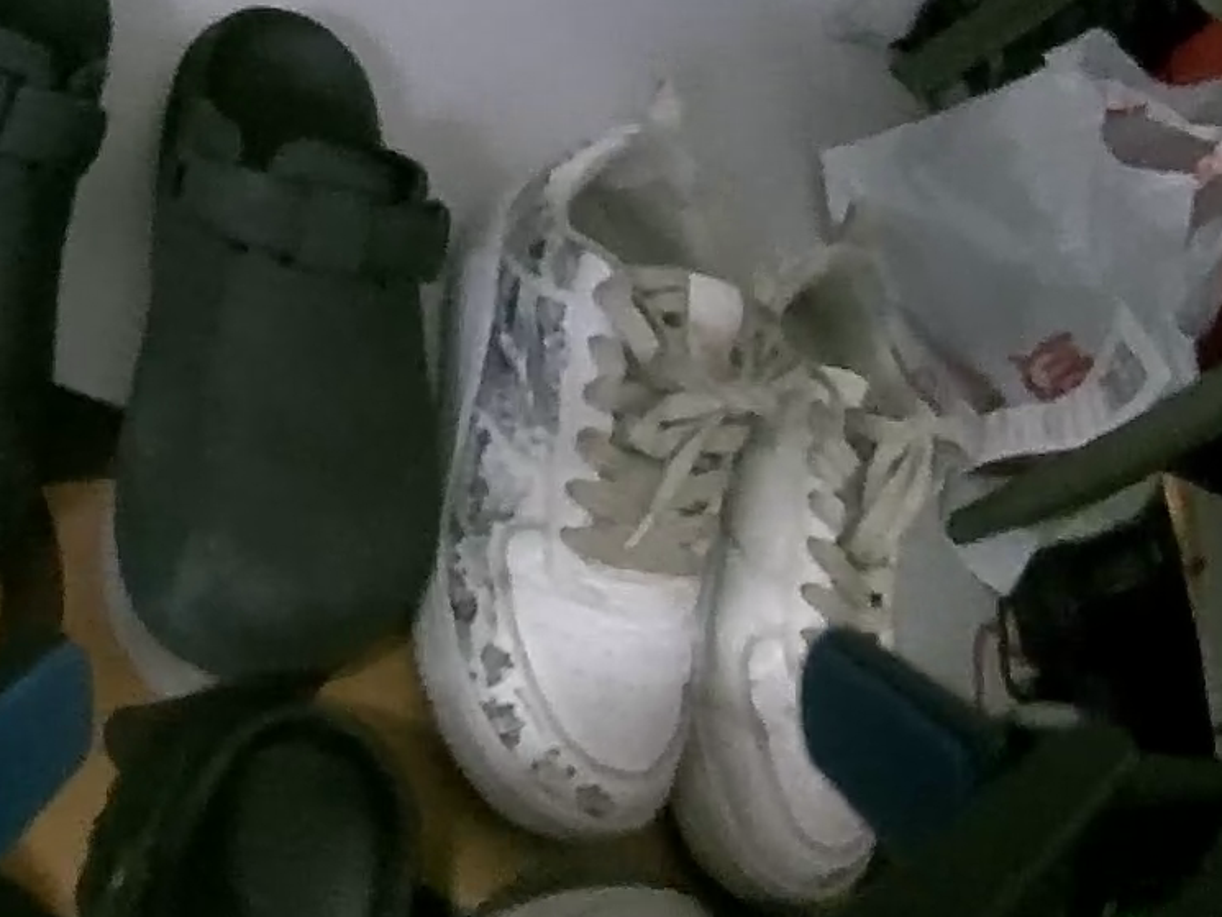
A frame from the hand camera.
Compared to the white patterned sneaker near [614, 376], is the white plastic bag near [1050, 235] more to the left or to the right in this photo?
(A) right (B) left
(A) right
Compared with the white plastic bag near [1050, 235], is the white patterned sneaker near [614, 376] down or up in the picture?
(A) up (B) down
(B) down
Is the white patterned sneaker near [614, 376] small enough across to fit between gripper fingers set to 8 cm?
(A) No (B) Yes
(A) No
